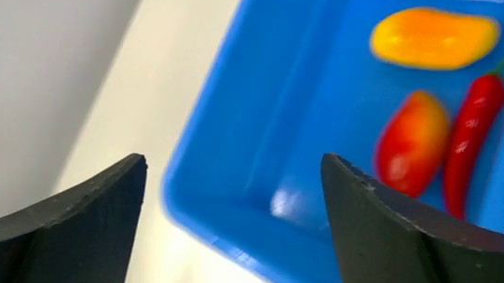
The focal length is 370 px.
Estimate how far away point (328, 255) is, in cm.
38.4
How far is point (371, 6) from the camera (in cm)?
48.2
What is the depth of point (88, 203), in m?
0.091
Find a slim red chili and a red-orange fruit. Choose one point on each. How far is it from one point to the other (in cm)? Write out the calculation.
Slim red chili: at (471, 129), depth ≈ 34.7 cm
Red-orange fruit: at (412, 142), depth ≈ 35.6 cm
Gap in the image plane ≈ 5.6 cm
Depth gap = 35.6 − 34.7 = 0.9 cm
Straight-line distance = √(gap in the image plane² + depth gap²) = √(5.6² + 0.9²) = 5.7 cm
